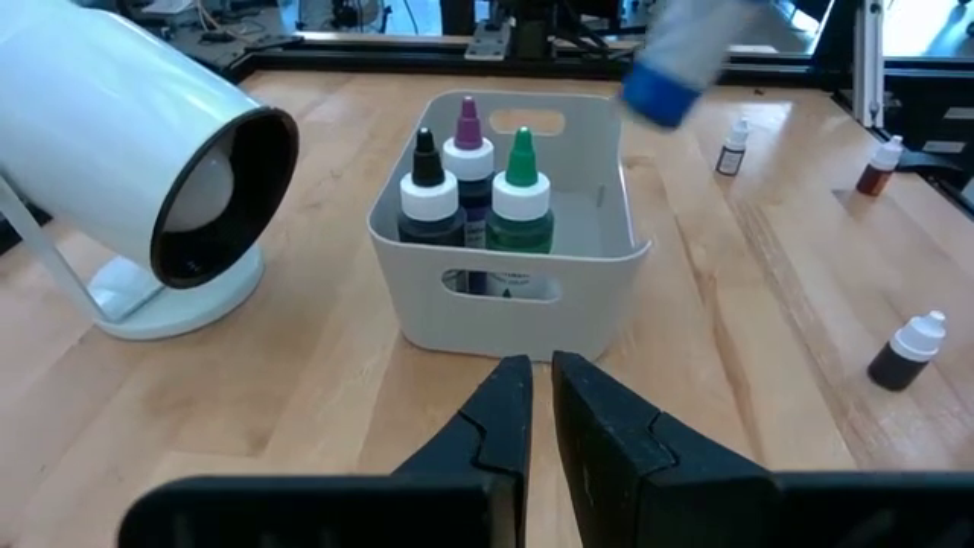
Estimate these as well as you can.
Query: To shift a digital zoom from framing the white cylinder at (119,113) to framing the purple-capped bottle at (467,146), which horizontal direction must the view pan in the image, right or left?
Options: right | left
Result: right
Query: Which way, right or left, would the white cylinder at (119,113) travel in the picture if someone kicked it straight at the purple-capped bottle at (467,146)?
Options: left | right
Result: right
